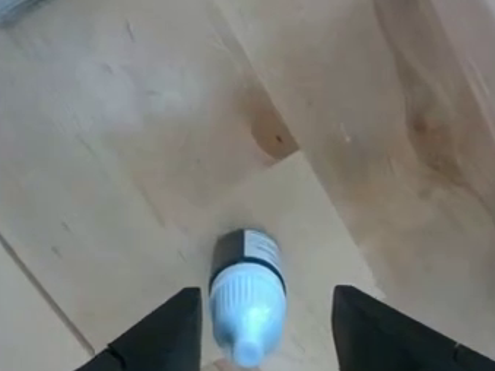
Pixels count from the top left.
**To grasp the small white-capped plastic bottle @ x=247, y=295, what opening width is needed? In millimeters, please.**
17 mm

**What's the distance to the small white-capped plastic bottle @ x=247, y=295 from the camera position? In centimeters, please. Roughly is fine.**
10 cm

